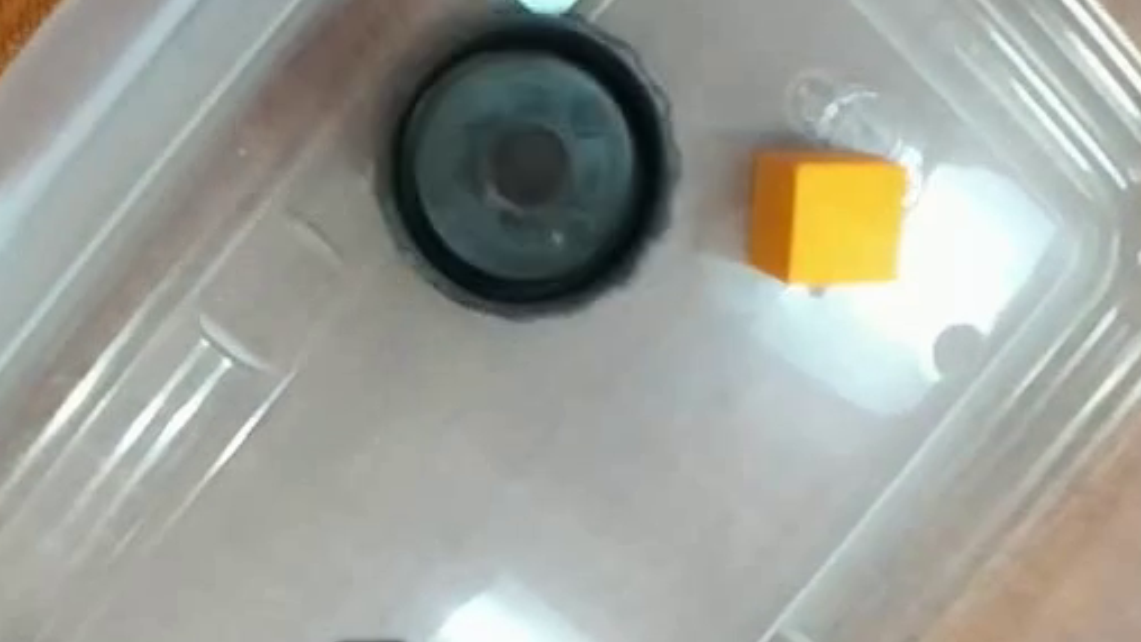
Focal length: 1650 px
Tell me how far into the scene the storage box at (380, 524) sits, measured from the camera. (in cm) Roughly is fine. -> 37 cm
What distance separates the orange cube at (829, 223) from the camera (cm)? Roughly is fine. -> 34 cm
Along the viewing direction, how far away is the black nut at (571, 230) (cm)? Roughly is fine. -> 34 cm
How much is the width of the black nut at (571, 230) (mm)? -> 58 mm
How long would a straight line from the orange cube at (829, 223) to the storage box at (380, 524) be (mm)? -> 118 mm
